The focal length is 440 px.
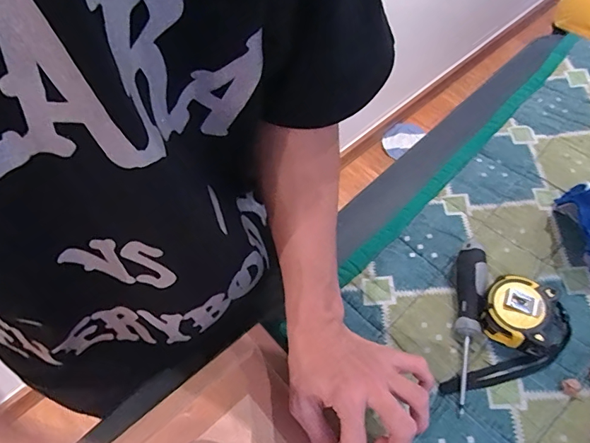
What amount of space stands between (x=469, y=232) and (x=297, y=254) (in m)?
0.235

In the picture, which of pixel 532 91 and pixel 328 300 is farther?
pixel 532 91

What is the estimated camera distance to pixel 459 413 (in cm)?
39.1

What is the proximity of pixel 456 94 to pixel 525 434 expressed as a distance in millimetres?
1605

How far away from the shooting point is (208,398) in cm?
41.5

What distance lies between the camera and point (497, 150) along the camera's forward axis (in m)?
0.552

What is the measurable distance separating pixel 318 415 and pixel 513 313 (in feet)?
0.675

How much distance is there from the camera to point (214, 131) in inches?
11.76

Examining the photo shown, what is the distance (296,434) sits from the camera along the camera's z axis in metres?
0.388

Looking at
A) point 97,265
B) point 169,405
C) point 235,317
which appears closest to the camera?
point 97,265

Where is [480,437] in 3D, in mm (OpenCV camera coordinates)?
(165, 191, 379)

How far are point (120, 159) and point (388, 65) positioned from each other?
0.212 meters

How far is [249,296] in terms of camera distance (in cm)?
49.0

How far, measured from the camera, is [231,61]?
0.245 metres

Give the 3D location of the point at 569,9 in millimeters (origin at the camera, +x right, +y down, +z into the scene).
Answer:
(857, -660, 1314)

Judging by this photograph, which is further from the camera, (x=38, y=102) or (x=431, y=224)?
(x=431, y=224)

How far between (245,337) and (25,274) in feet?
0.695

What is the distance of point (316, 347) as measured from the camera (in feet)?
1.200

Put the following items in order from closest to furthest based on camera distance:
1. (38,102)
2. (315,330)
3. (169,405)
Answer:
(38,102), (315,330), (169,405)

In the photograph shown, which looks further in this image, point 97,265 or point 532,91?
point 532,91

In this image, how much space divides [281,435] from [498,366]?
0.213 meters

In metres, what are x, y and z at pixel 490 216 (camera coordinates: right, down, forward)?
(0.230, -0.005, 0.504)

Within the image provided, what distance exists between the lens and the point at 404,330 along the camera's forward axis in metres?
0.439
